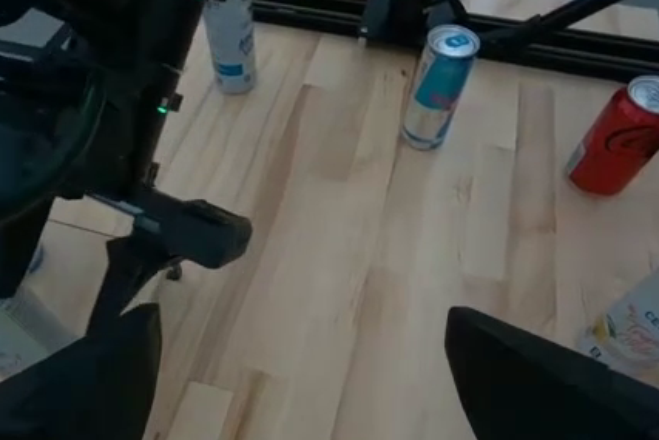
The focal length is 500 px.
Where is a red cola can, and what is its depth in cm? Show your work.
Location: (644, 113)
Opposite edges: (602, 111), (651, 156)
Size in the image = √((651 − 602)² + (156 − 111)²) = 67 px
Physical size ≈ 6.7 cm
Distance = focal length × physical size ÷ size in the image = 500 × 6.7 ÷ 67 = 50.0 cm
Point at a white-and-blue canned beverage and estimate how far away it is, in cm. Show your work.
Location: (451, 40)
Opposite edges: (418, 147), (458, 27)
Size in the image = √((458 − 418)² + (147 − 27)²) = 126 px
Physical size ≈ 13.8 cm
Distance = focal length × physical size ÷ size in the image = 500 × 13.8 ÷ 126 = 54.8 cm
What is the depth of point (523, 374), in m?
0.082
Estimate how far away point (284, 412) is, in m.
0.442
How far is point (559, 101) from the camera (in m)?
0.651
